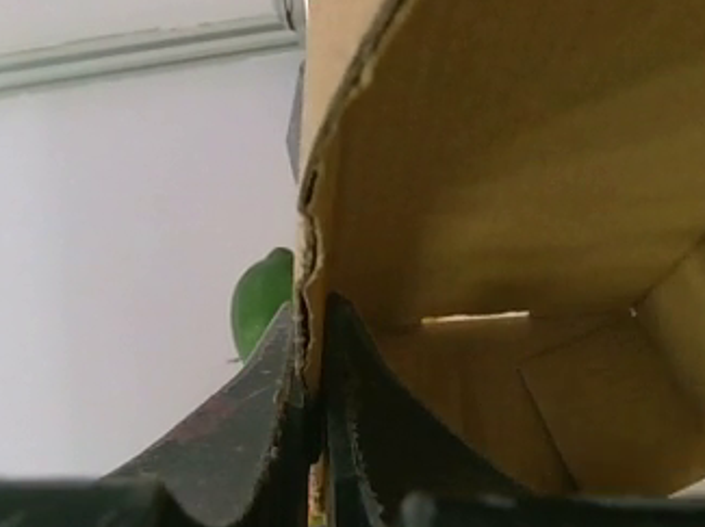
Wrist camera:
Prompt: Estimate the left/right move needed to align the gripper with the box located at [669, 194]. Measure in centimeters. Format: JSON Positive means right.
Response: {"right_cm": 6.8}

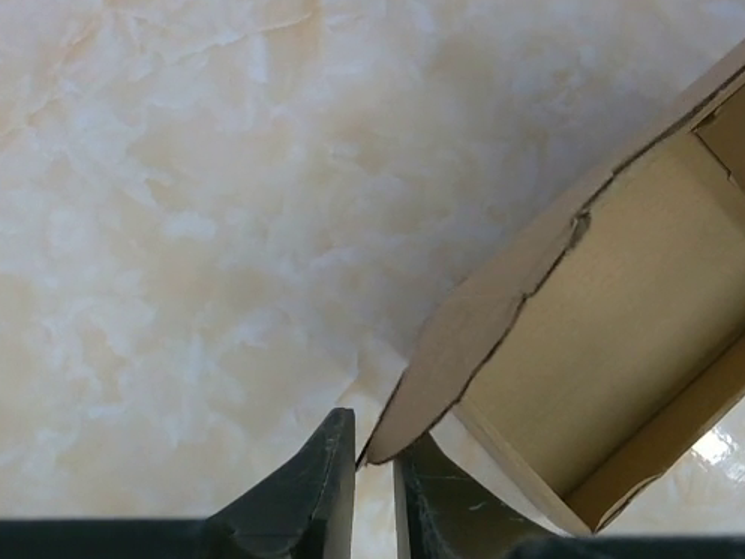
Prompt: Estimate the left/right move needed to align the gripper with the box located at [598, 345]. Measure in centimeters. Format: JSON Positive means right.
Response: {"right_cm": 10.5}

